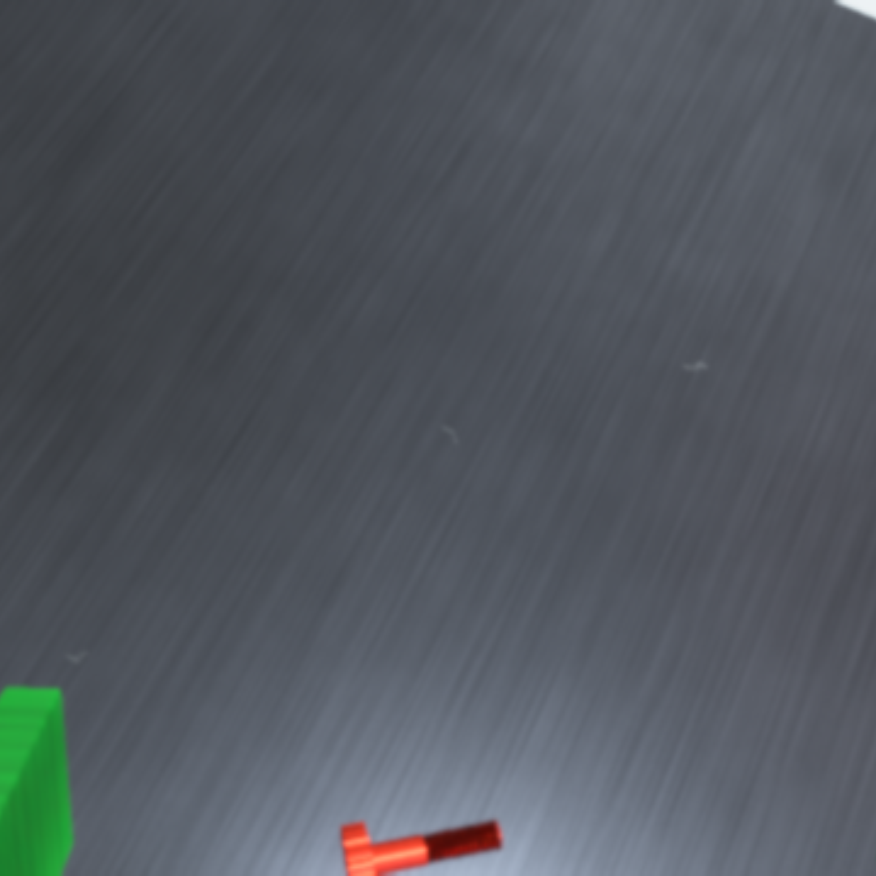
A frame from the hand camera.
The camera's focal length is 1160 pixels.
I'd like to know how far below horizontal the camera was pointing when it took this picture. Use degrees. 66°.
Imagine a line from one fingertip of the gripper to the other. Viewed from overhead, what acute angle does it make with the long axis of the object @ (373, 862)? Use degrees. 12°.
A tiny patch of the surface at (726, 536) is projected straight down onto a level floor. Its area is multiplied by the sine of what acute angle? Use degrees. 90°.
